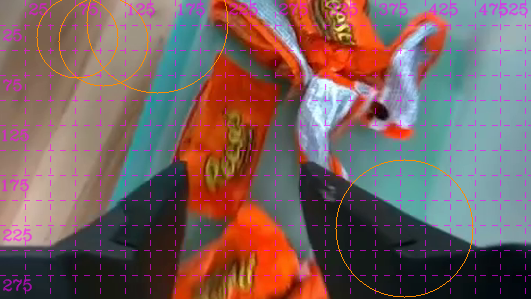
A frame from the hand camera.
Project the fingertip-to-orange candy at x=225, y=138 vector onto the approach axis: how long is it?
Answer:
5.9 cm forward.
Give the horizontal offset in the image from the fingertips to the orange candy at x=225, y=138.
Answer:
Estimate: 0.6 cm to the left.
